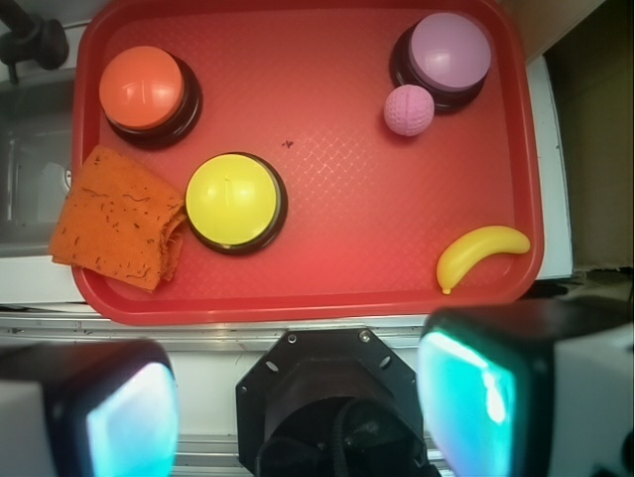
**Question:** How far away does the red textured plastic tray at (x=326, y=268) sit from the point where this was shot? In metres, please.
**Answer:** 0.29 metres

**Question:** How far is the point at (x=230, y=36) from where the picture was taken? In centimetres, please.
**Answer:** 29 centimetres

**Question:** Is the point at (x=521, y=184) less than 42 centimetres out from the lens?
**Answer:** yep

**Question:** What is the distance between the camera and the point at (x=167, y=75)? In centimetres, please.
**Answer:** 26 centimetres

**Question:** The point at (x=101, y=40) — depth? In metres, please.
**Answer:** 0.29 metres

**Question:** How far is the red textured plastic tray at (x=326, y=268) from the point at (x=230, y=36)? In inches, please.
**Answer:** 9 inches

